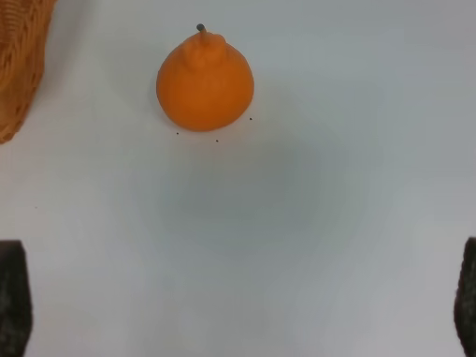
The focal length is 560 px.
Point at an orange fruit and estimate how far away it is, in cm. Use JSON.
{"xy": [204, 82], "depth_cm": 44.8}
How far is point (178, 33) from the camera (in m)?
0.594
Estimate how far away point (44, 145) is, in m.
0.497
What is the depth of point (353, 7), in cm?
60.6
